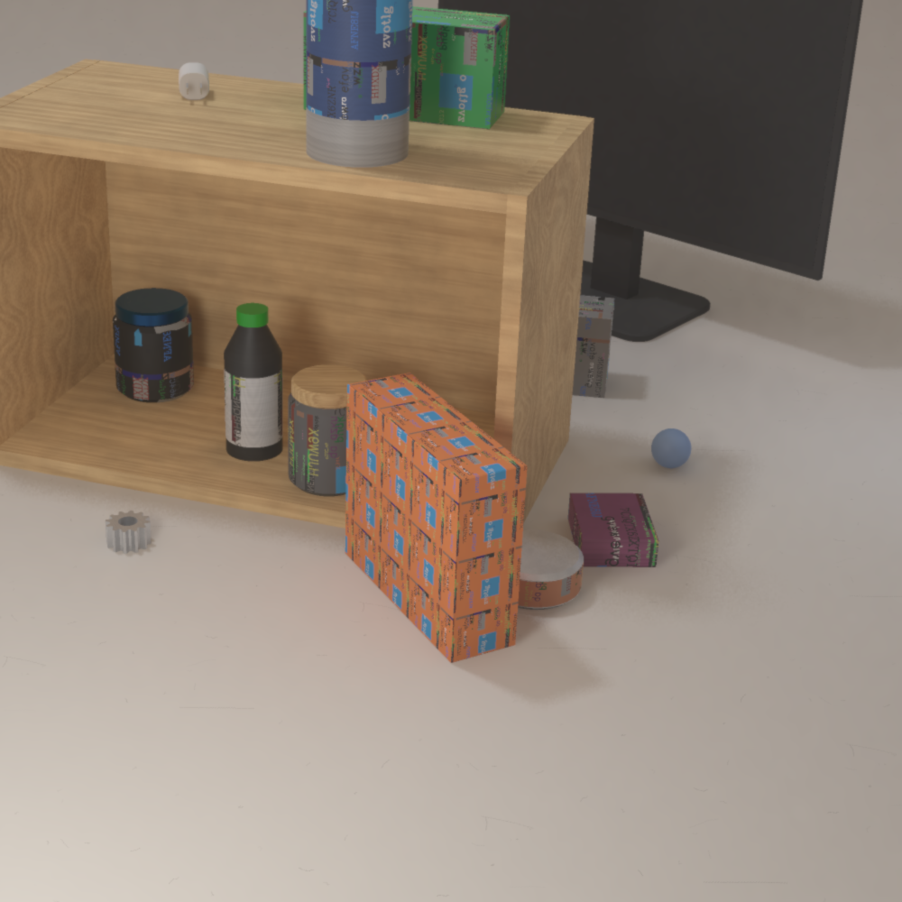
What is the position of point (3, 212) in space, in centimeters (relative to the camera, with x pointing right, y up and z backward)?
(-41.7, 22.2, -155.8)

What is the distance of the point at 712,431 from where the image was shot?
68.98 inches

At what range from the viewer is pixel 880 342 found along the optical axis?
1.99 m

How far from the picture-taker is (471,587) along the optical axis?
1.32 meters

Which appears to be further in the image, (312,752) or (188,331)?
(188,331)

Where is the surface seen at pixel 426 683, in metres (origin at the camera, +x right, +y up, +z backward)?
(-0.020, -0.183, -1.320)

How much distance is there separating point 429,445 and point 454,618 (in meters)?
0.14

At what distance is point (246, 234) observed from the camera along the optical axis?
5.666 ft

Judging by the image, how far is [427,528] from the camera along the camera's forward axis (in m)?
1.34

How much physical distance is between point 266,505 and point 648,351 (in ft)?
1.91

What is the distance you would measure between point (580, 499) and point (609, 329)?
29.5 centimetres

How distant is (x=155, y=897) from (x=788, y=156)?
1.12 metres

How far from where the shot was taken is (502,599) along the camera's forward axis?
134.5 cm

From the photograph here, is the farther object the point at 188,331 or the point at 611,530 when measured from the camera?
the point at 188,331

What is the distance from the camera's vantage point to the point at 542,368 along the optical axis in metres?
1.53

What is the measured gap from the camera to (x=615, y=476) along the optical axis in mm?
1651

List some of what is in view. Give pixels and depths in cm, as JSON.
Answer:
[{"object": "jar", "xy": [319, 428], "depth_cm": 151.9}]
